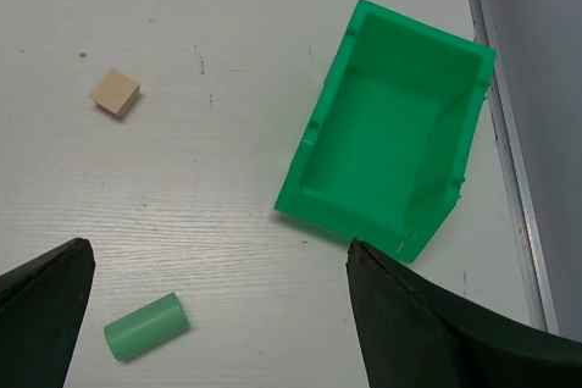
The glossy green plastic bin near x=376, y=173 is, relative to the gripper in this image, on the right.
The position of the glossy green plastic bin near x=376, y=173, relative to the mint green cylinder near x=159, y=322 in the camera's left/right, up/down and forward/back directions, is 0.184 m to the right, 0.116 m up and 0.070 m forward.
Best lateral move for the gripper to clear the block near x=115, y=93: right.
Looking at the image, the block near x=115, y=93 is positioned relative to the glossy green plastic bin near x=376, y=173 in this vertical direction: up.
